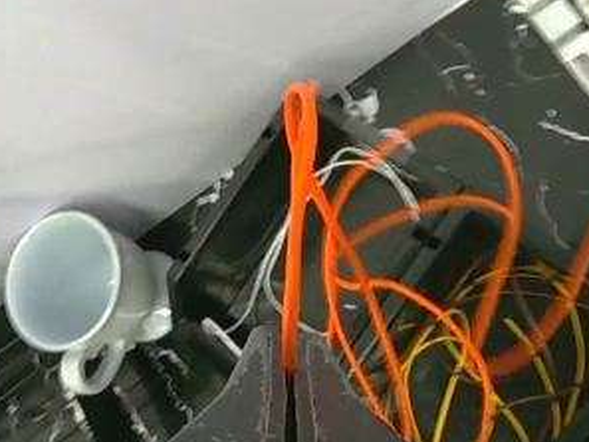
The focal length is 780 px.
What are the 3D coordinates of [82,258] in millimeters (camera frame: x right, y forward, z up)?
(-138, 506, -25)

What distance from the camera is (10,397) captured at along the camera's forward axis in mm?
590

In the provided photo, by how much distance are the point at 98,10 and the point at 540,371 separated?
1.001ft

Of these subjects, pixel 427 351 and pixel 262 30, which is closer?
pixel 262 30

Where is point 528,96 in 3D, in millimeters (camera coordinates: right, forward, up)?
(146, 485, 78)

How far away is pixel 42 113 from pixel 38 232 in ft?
0.354

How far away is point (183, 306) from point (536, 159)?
0.776 feet

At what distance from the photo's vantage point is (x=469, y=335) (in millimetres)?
457

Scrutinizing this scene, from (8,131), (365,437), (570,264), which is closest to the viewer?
(365,437)

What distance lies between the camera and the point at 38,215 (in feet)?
1.597

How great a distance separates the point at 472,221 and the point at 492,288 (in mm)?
64

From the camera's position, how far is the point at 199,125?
0.488 metres

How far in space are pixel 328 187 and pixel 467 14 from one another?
0.476 ft

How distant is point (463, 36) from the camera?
0.510 meters

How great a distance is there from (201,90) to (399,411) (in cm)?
22.2

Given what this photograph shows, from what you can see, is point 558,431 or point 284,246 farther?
point 284,246

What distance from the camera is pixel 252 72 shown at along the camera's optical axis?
18.39 inches

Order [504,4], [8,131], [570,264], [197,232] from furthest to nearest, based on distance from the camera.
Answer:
1. [504,4]
2. [197,232]
3. [8,131]
4. [570,264]

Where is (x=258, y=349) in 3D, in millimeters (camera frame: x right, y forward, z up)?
(-6, 129, -22)

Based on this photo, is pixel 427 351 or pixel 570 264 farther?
pixel 427 351

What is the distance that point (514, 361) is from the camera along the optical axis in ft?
1.466

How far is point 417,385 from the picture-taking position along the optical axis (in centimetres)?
46.8

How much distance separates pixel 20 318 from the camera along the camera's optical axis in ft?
1.583
